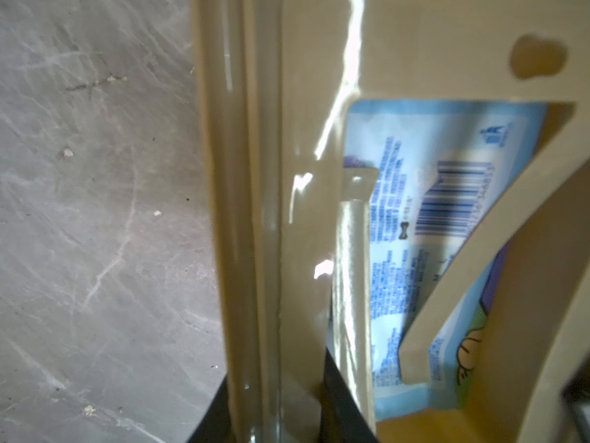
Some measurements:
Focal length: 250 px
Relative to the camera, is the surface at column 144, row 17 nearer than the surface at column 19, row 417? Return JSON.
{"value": true}
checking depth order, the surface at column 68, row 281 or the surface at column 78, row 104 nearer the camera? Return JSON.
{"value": "surface at column 78, row 104"}
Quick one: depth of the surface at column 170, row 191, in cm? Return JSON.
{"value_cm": 13.2}
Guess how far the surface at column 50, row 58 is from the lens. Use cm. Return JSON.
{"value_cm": 10.5}
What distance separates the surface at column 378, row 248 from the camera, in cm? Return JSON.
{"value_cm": 11.0}
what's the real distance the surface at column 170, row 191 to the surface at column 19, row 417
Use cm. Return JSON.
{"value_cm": 18.1}
